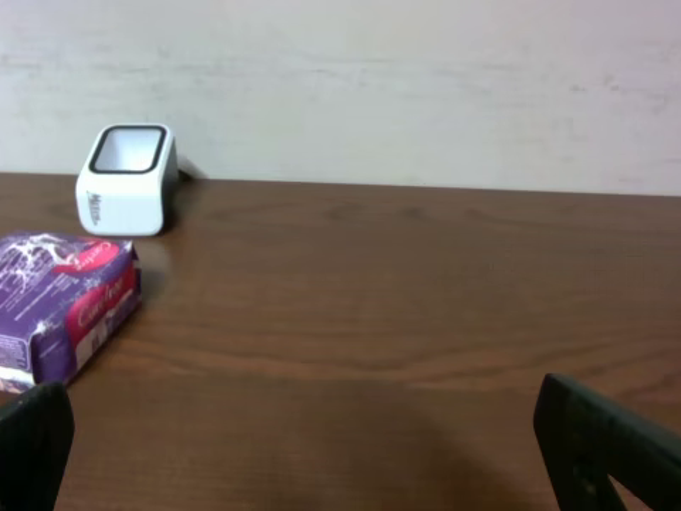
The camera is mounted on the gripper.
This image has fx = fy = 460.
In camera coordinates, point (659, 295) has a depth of 17.0 in.
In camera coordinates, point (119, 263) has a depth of 12.9 in.
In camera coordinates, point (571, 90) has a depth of 21.6 in.
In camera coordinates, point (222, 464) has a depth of 10.1 in.
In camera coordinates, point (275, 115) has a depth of 22.2 in.
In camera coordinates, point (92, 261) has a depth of 12.6 in.
